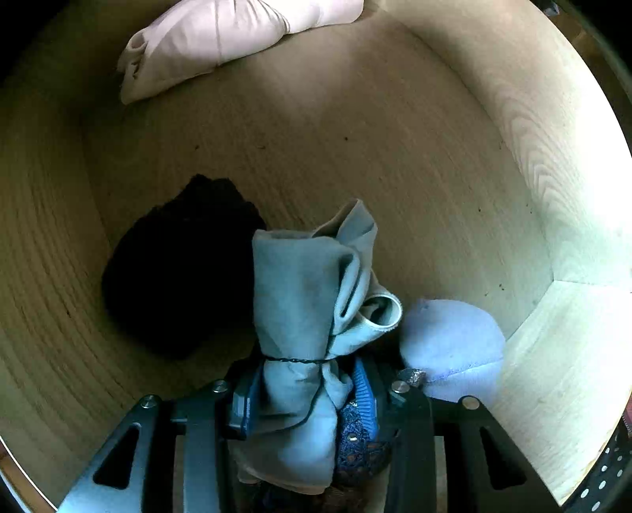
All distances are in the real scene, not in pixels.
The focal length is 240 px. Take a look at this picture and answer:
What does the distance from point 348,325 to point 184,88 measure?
243mm

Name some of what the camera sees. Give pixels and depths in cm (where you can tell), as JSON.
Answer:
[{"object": "rolled grey-blue garment", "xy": [307, 299], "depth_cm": 7.8}, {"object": "pale wooden drawer", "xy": [525, 130]}]

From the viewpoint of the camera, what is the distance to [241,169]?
15.5 cm

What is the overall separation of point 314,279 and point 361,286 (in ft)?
0.05

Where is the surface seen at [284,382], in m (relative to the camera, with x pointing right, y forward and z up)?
(-0.009, 0.079, -0.039)

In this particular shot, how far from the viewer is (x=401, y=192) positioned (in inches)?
6.05

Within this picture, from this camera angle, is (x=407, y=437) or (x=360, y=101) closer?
(x=407, y=437)

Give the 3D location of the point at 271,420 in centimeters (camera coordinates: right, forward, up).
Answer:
(-1.5, 8.1, -5.8)

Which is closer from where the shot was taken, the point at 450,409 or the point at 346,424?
the point at 450,409

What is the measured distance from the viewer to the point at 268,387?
0.08 metres

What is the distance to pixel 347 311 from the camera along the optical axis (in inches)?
3.10

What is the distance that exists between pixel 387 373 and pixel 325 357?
0.03 meters

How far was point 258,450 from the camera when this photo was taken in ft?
0.26

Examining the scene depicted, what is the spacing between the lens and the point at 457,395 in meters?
0.11

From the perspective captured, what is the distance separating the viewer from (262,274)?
8.4cm

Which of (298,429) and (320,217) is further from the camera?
(320,217)

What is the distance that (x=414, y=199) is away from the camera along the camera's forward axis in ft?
0.50

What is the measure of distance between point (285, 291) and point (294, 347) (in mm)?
19
